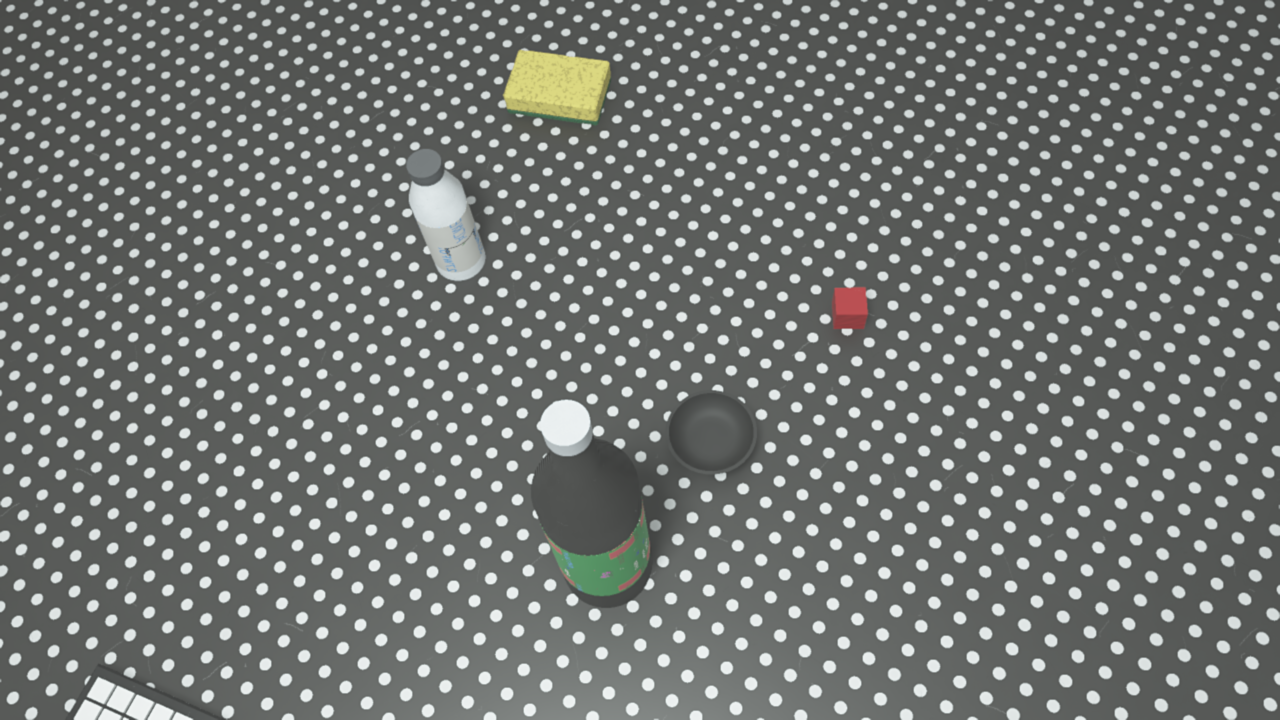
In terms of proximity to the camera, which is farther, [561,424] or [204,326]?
[204,326]

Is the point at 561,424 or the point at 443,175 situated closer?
the point at 561,424

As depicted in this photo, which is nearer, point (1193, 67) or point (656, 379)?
point (656, 379)

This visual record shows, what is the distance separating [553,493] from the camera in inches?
29.27

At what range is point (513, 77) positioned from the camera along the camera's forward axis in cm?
115.2

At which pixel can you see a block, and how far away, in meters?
[849, 308], 1.010 meters

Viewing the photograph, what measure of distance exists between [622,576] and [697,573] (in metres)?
0.100

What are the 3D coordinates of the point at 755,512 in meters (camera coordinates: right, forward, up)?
(0.099, 0.959, -0.131)

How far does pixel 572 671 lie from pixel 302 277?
1.540 feet

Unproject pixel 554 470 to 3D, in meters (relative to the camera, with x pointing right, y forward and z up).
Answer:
(-0.056, 0.729, -0.072)

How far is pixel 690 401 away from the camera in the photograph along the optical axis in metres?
0.991

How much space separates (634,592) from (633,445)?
0.451 ft

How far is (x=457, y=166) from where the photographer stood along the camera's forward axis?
44.92 inches

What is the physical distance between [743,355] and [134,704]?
589 millimetres

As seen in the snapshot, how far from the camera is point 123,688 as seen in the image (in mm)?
909

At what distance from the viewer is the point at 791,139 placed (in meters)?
1.131

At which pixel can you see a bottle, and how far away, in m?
(444, 217), 0.986 m

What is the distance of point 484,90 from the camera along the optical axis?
3.882ft

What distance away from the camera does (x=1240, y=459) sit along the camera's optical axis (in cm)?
95.4
